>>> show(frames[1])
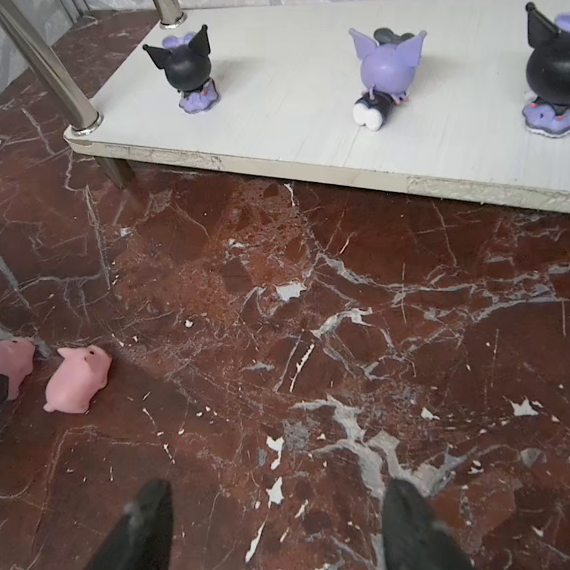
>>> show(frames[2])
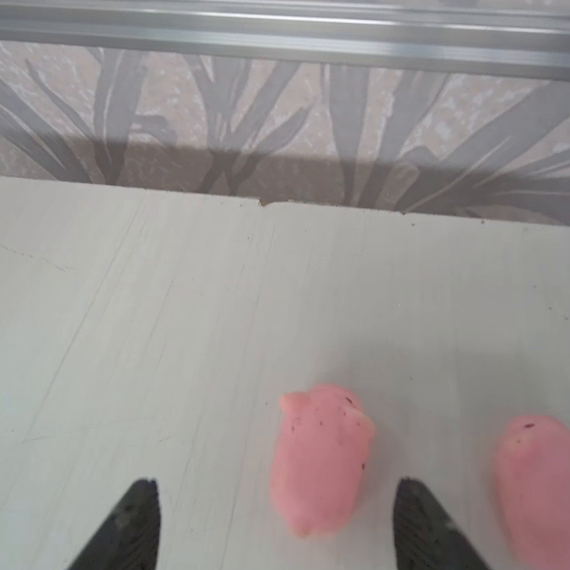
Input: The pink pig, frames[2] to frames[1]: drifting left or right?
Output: Left
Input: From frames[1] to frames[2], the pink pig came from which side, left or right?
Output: Left
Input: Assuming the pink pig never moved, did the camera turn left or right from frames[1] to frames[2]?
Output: Left
